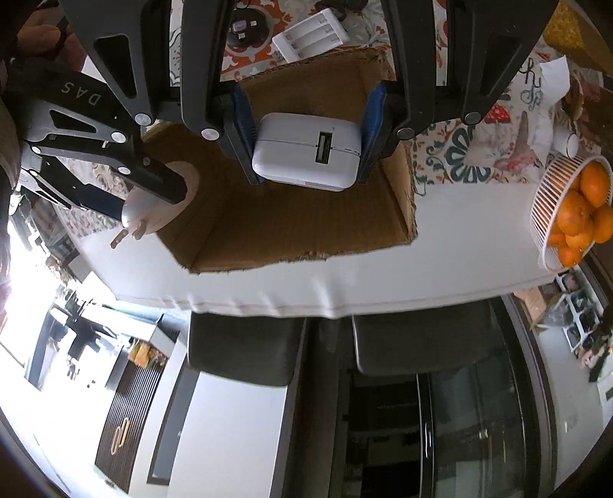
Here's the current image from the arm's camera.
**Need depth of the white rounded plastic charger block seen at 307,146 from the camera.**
About 8.5 cm.

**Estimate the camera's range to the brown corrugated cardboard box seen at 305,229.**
About 22.6 cm.

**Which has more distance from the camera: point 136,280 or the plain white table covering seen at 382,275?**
Point 136,280.

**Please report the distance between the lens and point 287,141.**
About 8.6 cm.

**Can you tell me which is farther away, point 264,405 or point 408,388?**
Point 408,388.

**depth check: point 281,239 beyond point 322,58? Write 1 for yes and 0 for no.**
1

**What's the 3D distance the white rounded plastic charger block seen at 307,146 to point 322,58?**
About 7.0 cm.

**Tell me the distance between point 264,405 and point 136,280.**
About 95.4 cm.

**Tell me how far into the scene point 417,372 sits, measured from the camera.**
About 44.1 cm.

